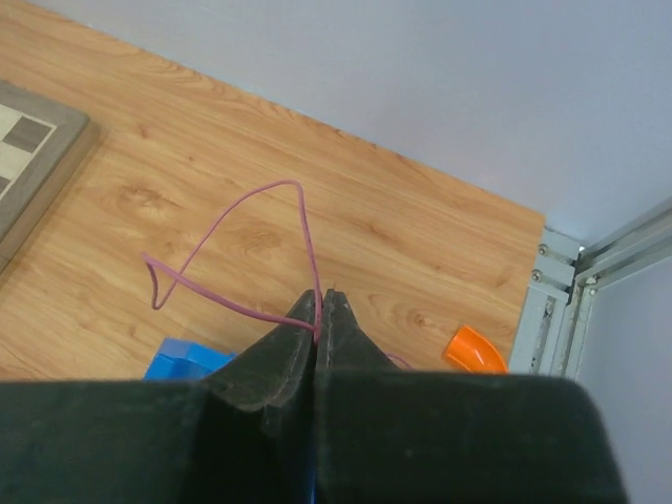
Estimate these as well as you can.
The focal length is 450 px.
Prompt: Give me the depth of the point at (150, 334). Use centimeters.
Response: 37 centimeters.

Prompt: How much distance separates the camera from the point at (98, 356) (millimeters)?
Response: 361 millimeters or so.

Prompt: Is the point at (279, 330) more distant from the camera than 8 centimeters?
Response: Yes.

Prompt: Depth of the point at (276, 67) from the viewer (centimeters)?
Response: 42 centimeters or so.

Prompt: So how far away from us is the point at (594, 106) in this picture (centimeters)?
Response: Its depth is about 32 centimeters.

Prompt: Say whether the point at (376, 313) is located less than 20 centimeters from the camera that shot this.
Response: No.

